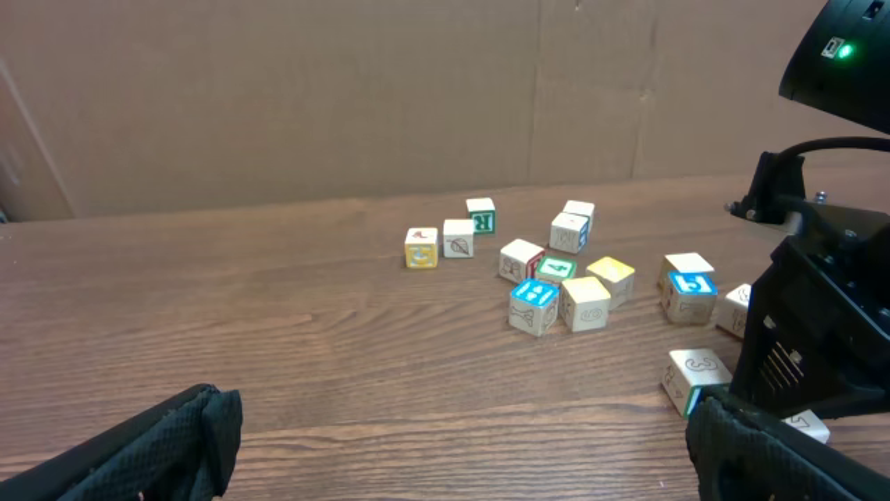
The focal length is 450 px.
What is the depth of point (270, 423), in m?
0.297
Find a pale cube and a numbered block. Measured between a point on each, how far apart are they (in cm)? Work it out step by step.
Pale cube: at (609, 270), depth ≈ 38.6 cm
Numbered block: at (520, 252), depth ≈ 42.0 cm
Difference in the image plane ≈ 7.3 cm
Depth difference = 42.0 − 38.6 = 3.4 cm
Straight-line distance = √(difference in the image plane² + depth difference²) = √(7.3² + 3.4²) = 8.1 cm
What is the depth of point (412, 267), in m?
0.457
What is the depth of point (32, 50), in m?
0.547
